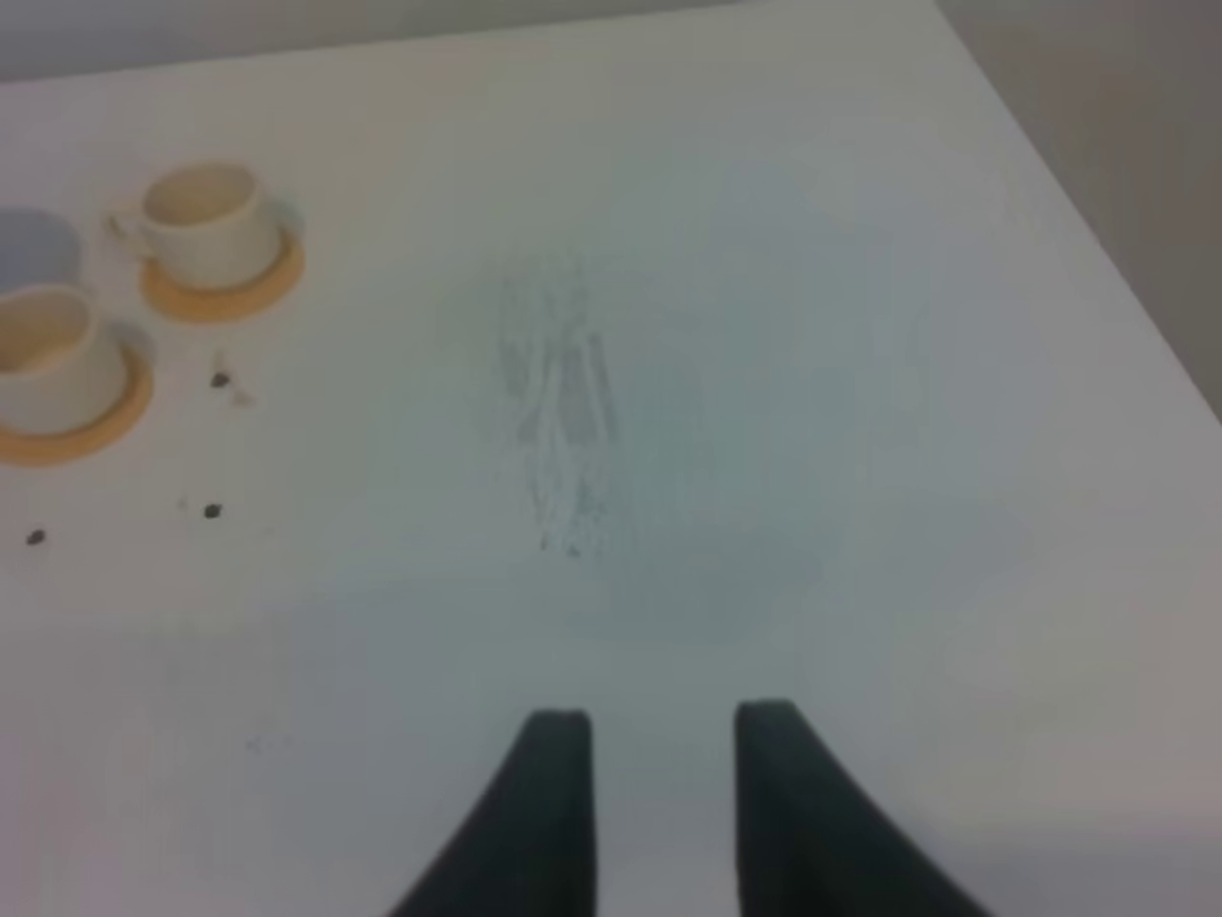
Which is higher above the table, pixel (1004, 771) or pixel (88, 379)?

Of pixel (1004, 771) and pixel (88, 379), pixel (88, 379) is higher.

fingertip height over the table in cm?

To bring its tips level with the table, the hand must descend 23.2 centimetres.

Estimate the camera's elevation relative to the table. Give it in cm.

The lens's height over the table is 34.3 centimetres.

